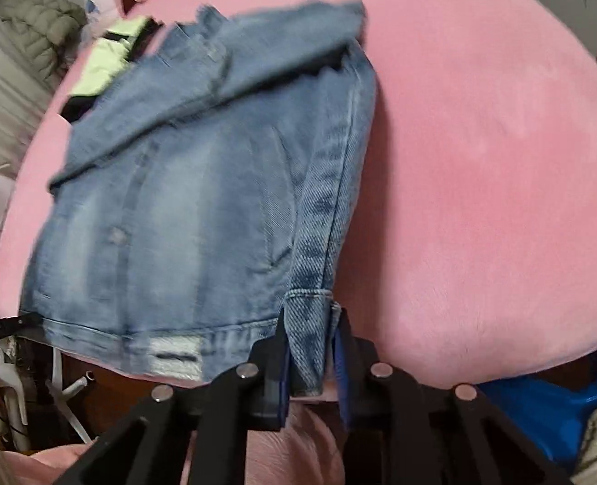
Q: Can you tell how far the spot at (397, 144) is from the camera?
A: It's 20.0 centimetres away.
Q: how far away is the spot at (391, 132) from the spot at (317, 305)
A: That's roughly 16.3 centimetres.
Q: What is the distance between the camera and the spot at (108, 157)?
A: 33.5 centimetres.
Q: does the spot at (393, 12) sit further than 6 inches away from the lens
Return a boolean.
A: True
